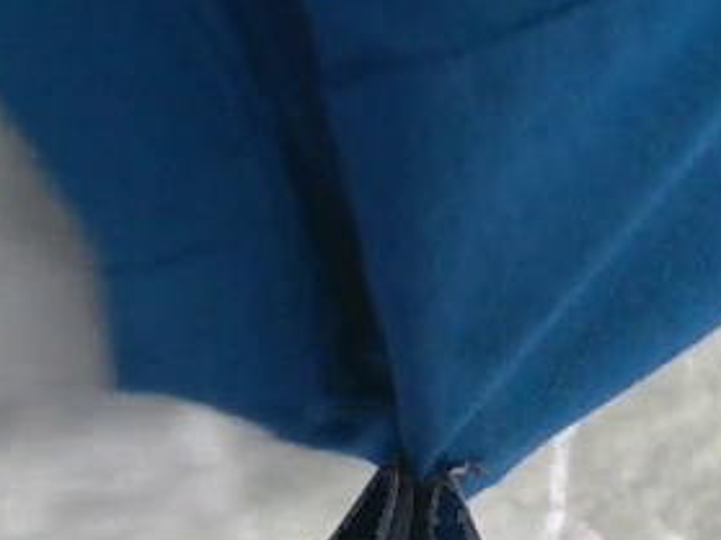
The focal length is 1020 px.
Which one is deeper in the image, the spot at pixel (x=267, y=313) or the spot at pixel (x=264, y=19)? the spot at pixel (x=267, y=313)
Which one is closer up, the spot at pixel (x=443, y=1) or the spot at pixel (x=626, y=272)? the spot at pixel (x=443, y=1)
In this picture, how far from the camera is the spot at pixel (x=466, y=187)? approx. 13.4 centimeters
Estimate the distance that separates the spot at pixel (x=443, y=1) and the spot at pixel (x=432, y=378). approx. 5.3 centimeters
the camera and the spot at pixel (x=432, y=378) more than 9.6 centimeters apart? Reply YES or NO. YES
